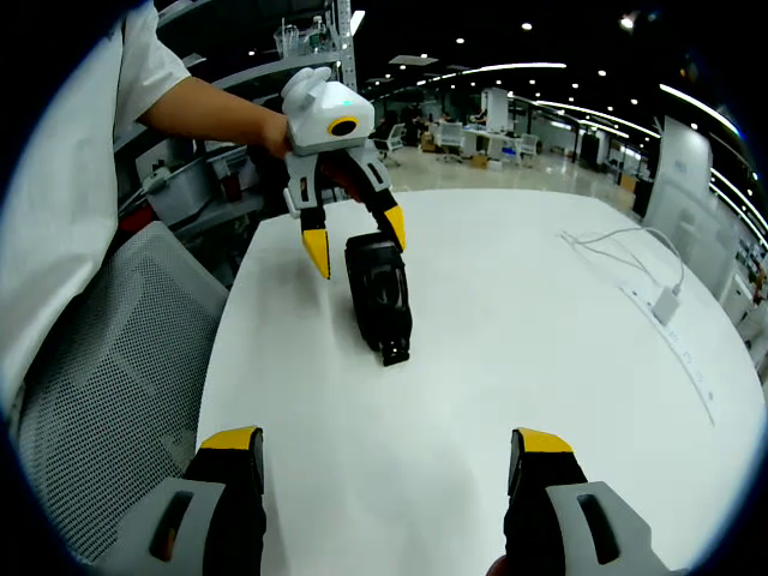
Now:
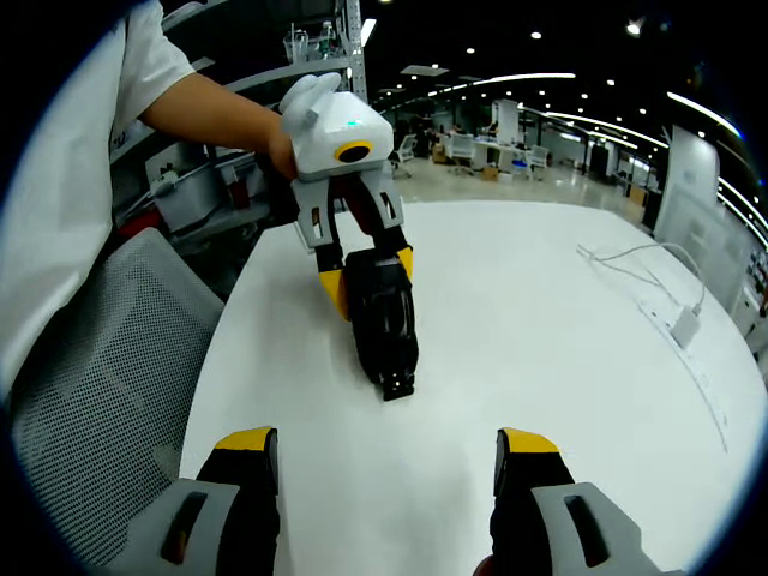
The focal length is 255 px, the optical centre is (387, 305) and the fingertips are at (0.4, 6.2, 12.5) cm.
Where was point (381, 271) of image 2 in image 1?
[377, 252]
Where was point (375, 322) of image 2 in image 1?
[373, 295]
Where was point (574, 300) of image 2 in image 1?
[555, 280]
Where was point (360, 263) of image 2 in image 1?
[358, 245]
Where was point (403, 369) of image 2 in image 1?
[399, 337]
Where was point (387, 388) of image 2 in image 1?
[385, 354]
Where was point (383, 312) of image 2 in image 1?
[381, 286]
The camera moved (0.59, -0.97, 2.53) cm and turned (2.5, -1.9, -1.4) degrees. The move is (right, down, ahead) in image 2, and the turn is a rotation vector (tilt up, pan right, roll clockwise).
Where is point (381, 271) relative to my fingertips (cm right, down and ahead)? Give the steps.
In image 1: (377, 252)
Lens distortion: small
With the camera's turn undone = (377, 252) rotated by (-2.5, 1.9, 1.4) degrees = (387, 263)
Disparity in y = 263 - 271 = -8 px, too small to triangulate
Depth ≈ 18.0 cm
Right of the camera = (x - centre x) · depth / focal length = (381 - 387) · 18.0 / 255 = -0.4 cm
Down from the camera = (y - centre y) · depth / focal length = (271 - 305) · 18.0 / 255 = -2.4 cm
From the fingertips = (right, down, depth) - fingertips = (-0.4, -2.4, 18.0) - (0.4, 6.2, 12.5) = (-0.8, -8.6, 5.5) cm
Would the fingertips close on that exact spot? no
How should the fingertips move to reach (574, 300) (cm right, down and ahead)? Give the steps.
In image 1: (555, 280)
Lens distortion: too large to triangulate
Depth ≈ 24.3 cm
Right of the camera ≈ 22.2 cm
Down from the camera ≈ -0.5 cm
From the fingertips = (right, down, depth) - fingertips = (22.2, -0.5, 24.3) - (0.4, 6.2, 12.5) = (21.8, -6.7, 11.8) cm
Would the fingertips close on that exact spot? no
